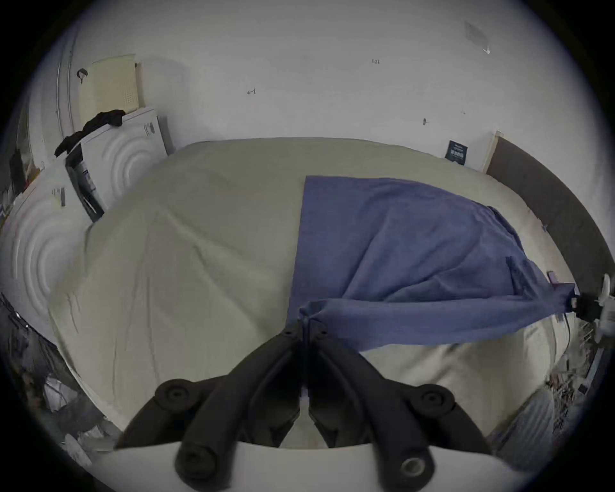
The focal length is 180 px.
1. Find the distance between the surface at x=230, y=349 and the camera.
6.8 inches
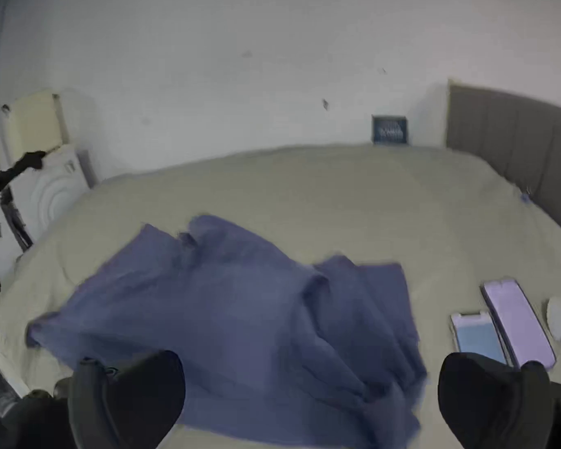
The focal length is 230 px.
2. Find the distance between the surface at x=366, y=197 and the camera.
20.3 inches
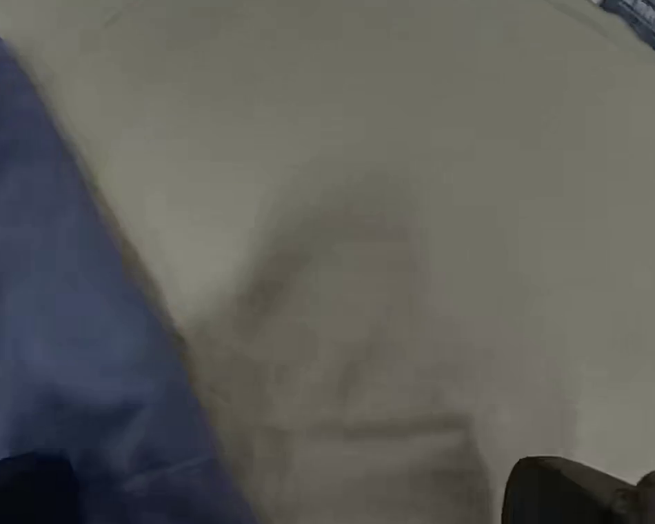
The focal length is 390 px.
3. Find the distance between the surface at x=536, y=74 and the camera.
7.7 inches
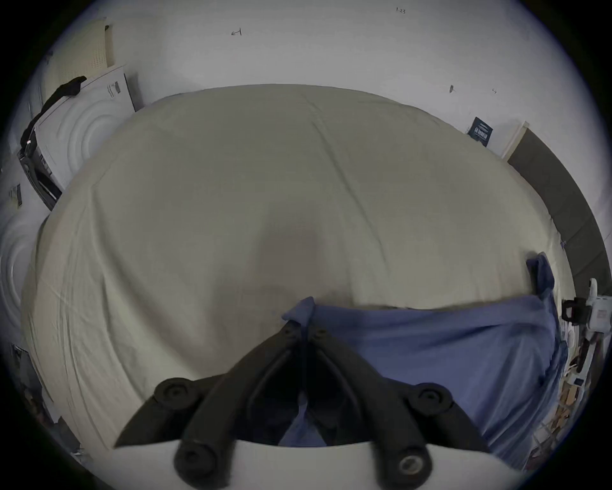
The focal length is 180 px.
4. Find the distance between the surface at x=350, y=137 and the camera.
9.5 inches
